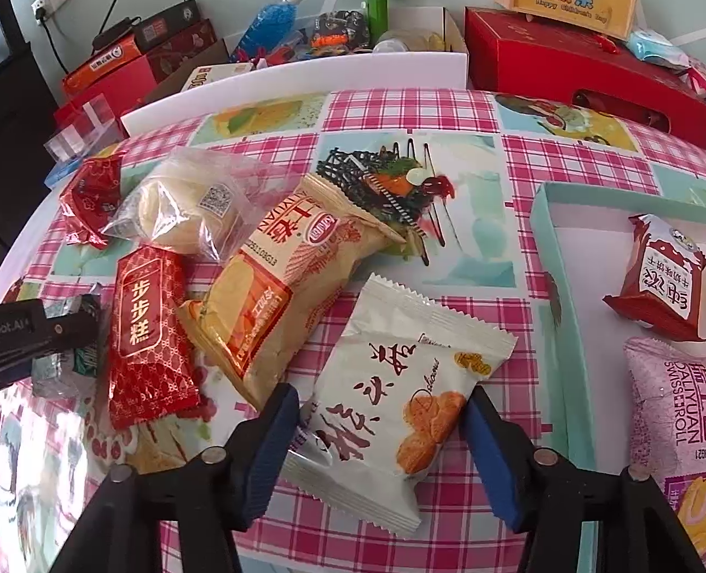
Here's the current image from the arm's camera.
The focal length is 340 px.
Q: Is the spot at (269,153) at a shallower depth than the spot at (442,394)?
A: nope
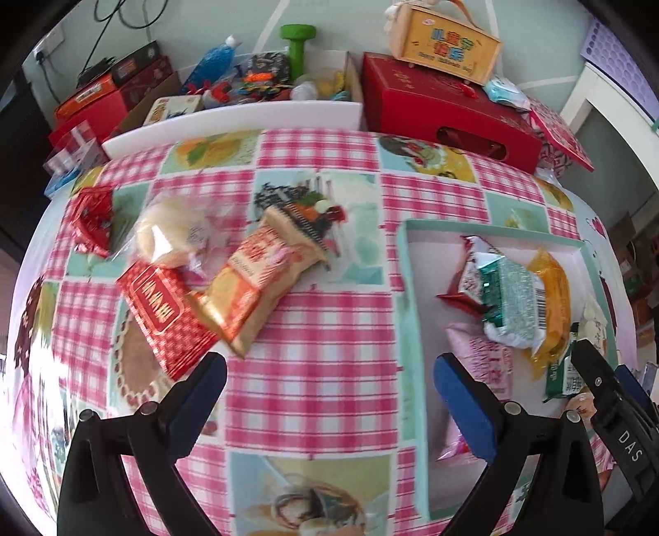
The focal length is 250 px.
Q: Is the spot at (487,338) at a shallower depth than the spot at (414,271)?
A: yep
